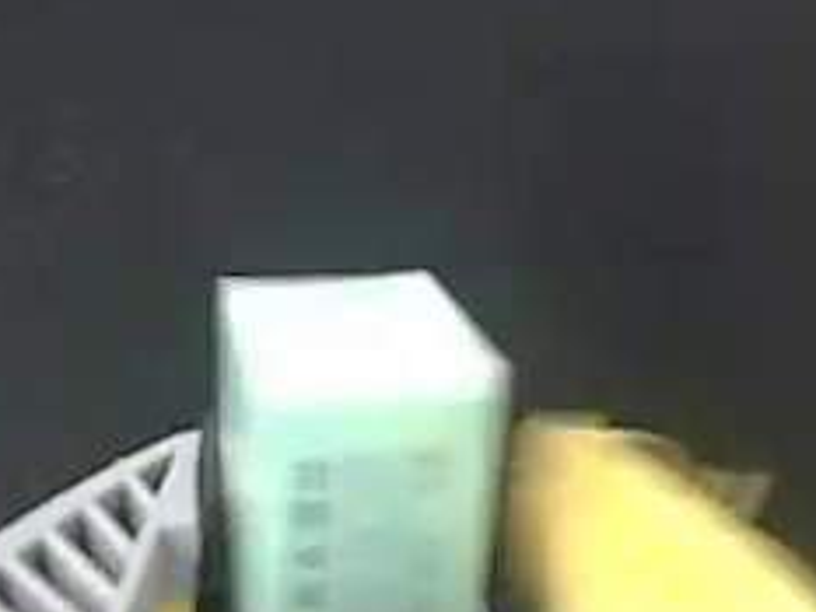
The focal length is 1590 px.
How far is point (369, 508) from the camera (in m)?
0.12
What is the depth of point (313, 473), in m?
0.12
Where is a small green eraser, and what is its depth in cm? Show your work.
Location: (362, 393)
Edge pixels: (236, 605), (481, 605)
Apparent span = 481 - 236 = 245 px
True span ≈ 1.8 cm
Distance = focal length * true span / apparent span = 1590 * 1.8 / 245 = 11.7 cm
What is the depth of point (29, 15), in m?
0.41
